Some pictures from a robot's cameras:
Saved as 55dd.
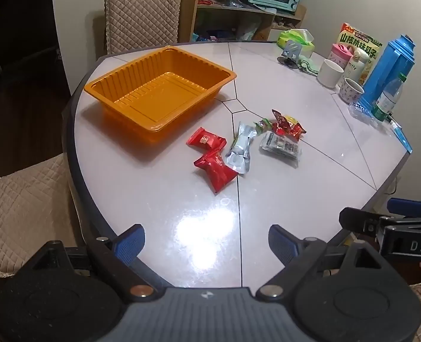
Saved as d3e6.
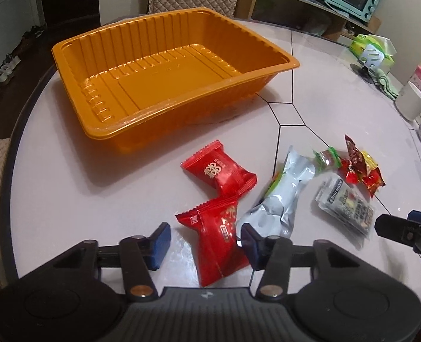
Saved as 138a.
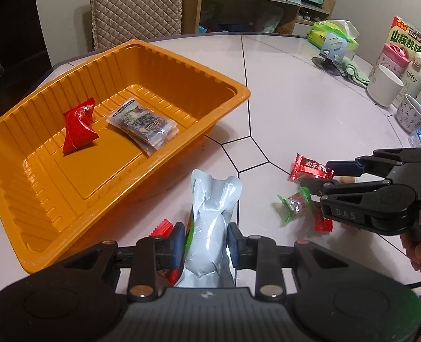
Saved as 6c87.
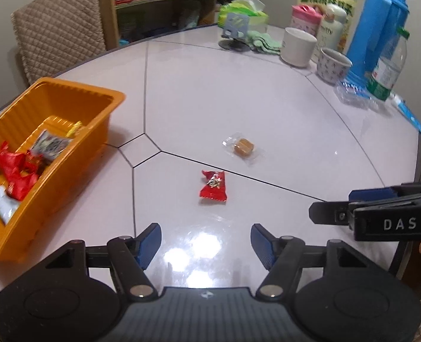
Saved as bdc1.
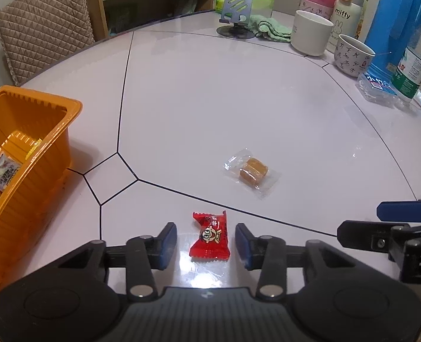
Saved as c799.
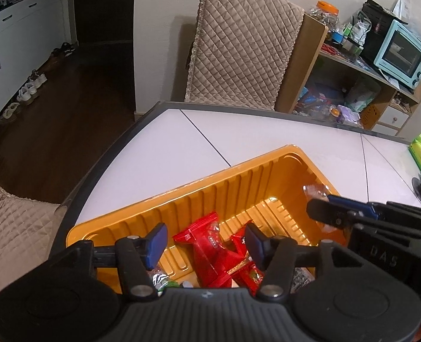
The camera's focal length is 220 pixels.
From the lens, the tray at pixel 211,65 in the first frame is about 493 millimeters away.
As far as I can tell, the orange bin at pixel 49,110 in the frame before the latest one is 177 millimeters from the camera.
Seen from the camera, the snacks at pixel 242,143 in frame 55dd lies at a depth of 412 millimeters.
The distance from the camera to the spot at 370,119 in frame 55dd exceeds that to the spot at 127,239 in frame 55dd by 504 millimeters.
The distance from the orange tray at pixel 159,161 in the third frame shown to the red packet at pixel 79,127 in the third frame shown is 137 millimeters.
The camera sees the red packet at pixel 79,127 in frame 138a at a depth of 226 millimeters.
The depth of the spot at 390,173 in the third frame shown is 154 millimeters.
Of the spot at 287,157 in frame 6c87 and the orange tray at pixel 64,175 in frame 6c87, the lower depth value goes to the orange tray at pixel 64,175 in frame 6c87.
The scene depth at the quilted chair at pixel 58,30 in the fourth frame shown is 687 millimeters.
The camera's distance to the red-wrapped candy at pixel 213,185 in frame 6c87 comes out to 244 millimeters.
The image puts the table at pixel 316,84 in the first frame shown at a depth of 699 millimeters.
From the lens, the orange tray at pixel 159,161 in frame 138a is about 167 millimeters away.
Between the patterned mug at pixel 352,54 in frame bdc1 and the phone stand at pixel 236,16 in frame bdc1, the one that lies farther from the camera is the phone stand.
